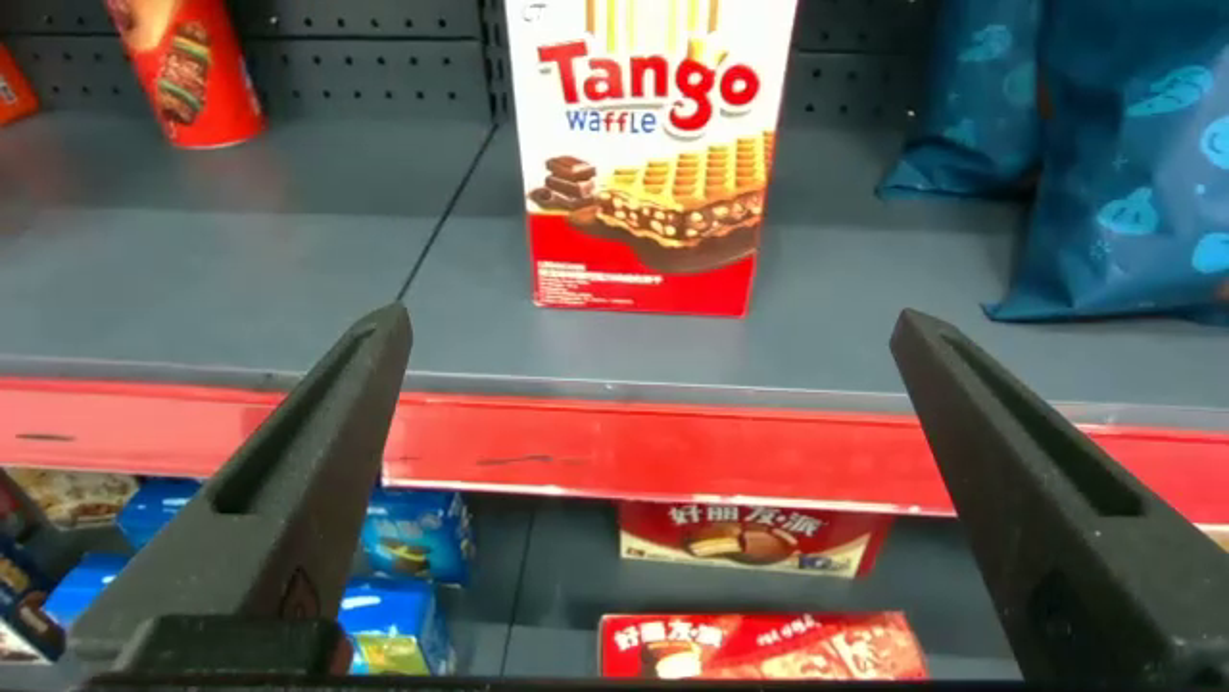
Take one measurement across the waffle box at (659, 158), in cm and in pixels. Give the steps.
Actual size ≈ 10.7 cm
Edges: (521, 158), (772, 158)
Apparent size = 772 - 521 = 251 px
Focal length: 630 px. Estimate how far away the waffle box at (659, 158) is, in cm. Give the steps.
Distance from the camera = focal length * actual size / apparent size = 630 * 10.7 / 251 = 26.9 cm
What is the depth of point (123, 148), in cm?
44.5
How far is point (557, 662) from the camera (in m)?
0.57
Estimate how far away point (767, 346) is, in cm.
27.7
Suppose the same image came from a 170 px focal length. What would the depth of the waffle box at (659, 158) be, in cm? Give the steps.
Distance from the camera = focal length * actual size / apparent size = 170 * 10.7 / 251 = 7.2 cm
